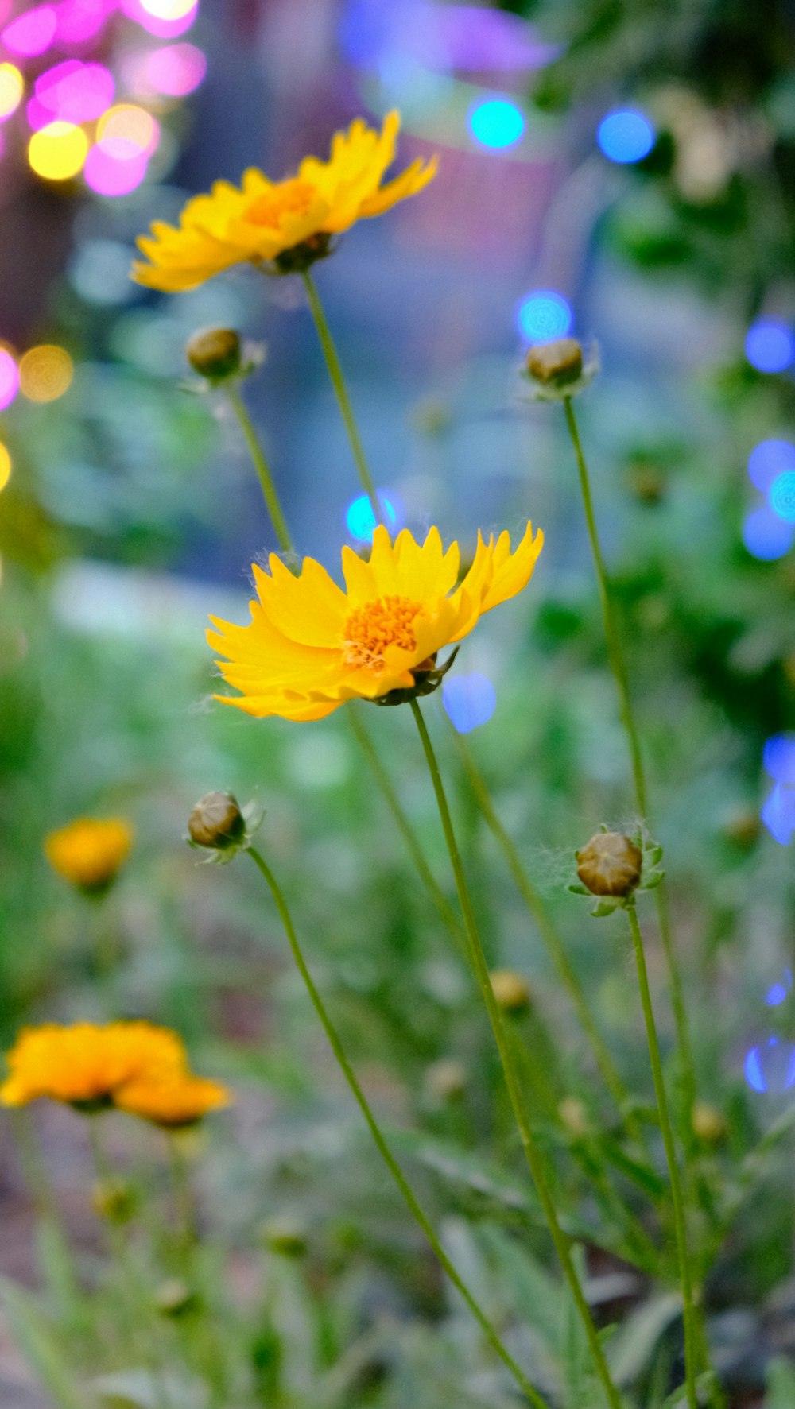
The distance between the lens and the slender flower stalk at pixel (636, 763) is 11 in.
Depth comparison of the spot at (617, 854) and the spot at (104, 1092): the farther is the spot at (104, 1092).
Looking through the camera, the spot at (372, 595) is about 10 in away.
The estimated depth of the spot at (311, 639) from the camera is 10 in.
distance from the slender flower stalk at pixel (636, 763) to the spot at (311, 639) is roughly 2 in
